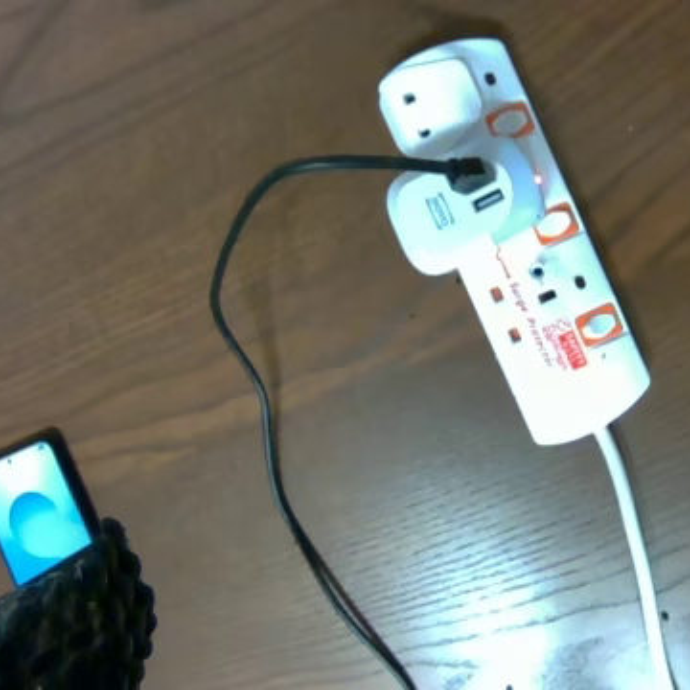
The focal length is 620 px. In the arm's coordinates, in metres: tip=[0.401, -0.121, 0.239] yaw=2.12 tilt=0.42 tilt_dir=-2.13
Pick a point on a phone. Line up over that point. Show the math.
Phone: pixel (29, 489)
Spot straight below the gripper: (520, 388)
Error right in the picture ≈ -0.318 m
Error up in the picture ≈ -0.081 m
Picture right, in the arm's axes = (cos(yaw), sin(yaw)) = (cos(2.12), sin(2.12)) = (-0.522, 0.853)
Picture up, in the arm's axes = (-sin(yaw), cos(yaw)) = (-0.853, -0.522)
Move = error right × picture right + error up × picture up = -0.318 × (-0.522, 0.853) + (-0.081) × (-0.853, -0.522) = (0.235, -0.229) m
Target = tip + move = (0.401, -0.121) + (0.235, -0.229) = (0.636, -0.350) m
Length of the move = √(0.235² + (-0.229)²) = 0.328 m
Lined up to begin with (within 0.02 m)? 0.328 ≥ 0.02, so no
